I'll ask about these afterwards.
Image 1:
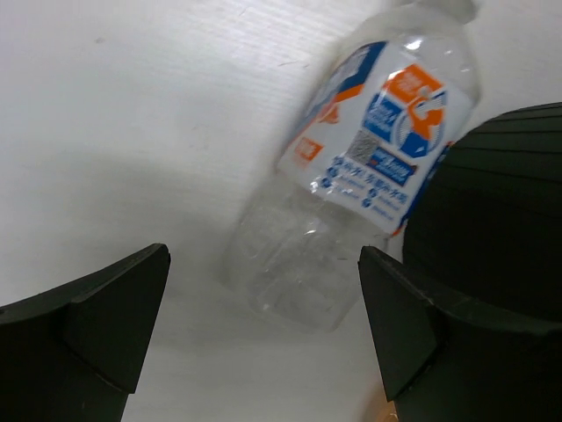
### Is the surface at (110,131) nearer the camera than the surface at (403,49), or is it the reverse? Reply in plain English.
The surface at (403,49), it seems.

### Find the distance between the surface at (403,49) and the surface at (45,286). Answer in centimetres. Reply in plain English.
The distance is about 23.5 cm.

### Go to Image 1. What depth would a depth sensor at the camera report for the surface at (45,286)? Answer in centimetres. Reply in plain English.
The surface at (45,286) sits about 20.6 cm away.

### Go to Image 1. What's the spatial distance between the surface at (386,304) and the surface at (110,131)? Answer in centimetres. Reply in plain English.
Roughly 16.5 cm.

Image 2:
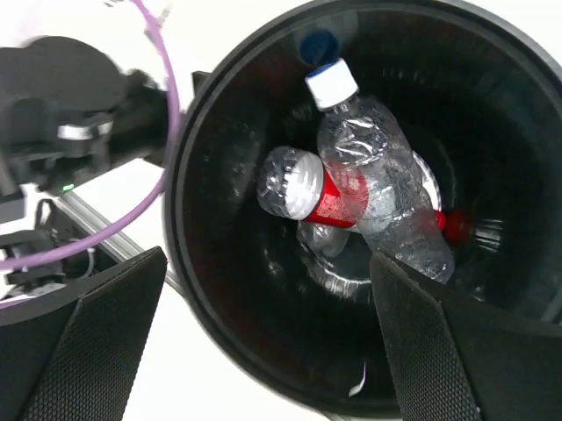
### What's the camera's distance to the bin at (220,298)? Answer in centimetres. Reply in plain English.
24.6 cm.

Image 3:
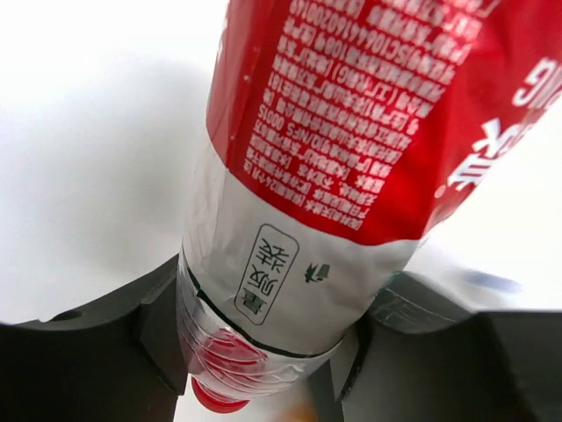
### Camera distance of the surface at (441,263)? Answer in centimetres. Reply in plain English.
I'd estimate 38.5 cm.

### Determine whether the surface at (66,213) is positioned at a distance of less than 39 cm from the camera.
yes

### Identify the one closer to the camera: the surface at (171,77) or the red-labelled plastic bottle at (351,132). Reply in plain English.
I'd say the red-labelled plastic bottle at (351,132).

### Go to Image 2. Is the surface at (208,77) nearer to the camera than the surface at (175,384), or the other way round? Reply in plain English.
Closer: the surface at (208,77)

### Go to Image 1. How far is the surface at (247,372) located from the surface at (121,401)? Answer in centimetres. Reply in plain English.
I'd say 15.2 cm.

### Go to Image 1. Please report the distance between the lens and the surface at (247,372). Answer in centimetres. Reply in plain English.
Depth: 24.6 cm.

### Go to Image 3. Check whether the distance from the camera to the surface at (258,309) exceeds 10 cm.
no

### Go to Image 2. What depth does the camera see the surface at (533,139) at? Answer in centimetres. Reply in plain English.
21.3 cm, roughly.

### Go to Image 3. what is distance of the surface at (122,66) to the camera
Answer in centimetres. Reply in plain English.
25.0 cm, roughly.

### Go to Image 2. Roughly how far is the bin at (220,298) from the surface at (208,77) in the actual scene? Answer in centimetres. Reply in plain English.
roughly 15.2 cm

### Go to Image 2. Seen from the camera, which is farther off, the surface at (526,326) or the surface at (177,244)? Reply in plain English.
It would be the surface at (177,244).

